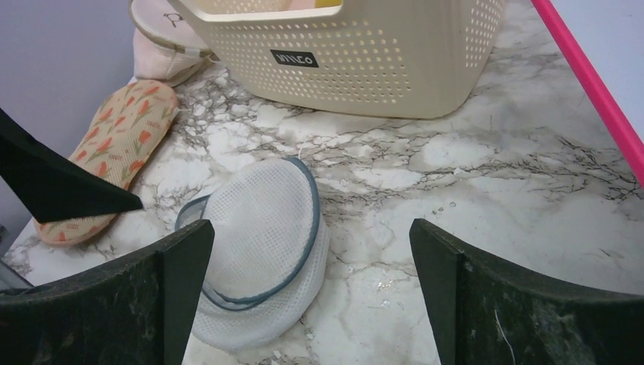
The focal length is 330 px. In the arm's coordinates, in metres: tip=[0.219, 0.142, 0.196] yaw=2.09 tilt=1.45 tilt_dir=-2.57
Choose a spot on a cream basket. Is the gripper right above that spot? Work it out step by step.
Cream basket: at (367, 57)
Going straight down, the gripper lands at: (398, 306)
Gap right in the picture ≈ 0.022 m (measured parallel to the ground, though from here the point appears left of the landing spot)
Gap up in the picture ≈ 0.203 m
Picture right, in the arm's axes = (cos(yaw), sin(yaw)) = (cos(2.09), sin(2.09)) = (-0.496, 0.868)
Picture up, in the arm's axes = (-sin(yaw), cos(yaw)) = (-0.868, -0.496)
Move = gap right × picture right + gap up × picture up = 0.022 × (-0.496, 0.868) + 0.203 × (-0.868, -0.496) = (-0.187, -0.082) m
New position = tip + move = (0.219, 0.142) + (-0.187, -0.082) = (0.032, 0.060) m
Distance to move = √((-0.187)² + (-0.082)²) = 0.204 m
Lined up (within 0.02 m)? 0.204 ≥ 0.02, so no
